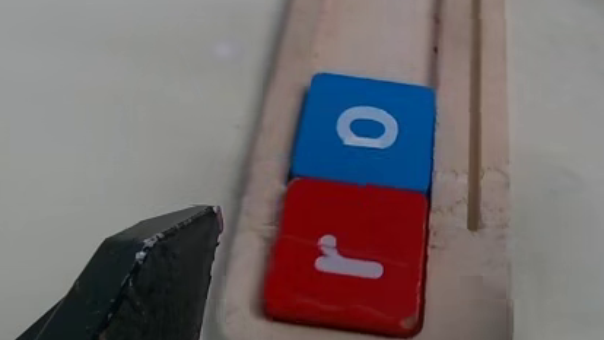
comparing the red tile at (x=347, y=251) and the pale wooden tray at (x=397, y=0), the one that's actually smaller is the red tile.
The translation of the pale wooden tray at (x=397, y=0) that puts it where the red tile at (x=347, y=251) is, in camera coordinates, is 1 cm left, 7 cm down and 5 cm back.
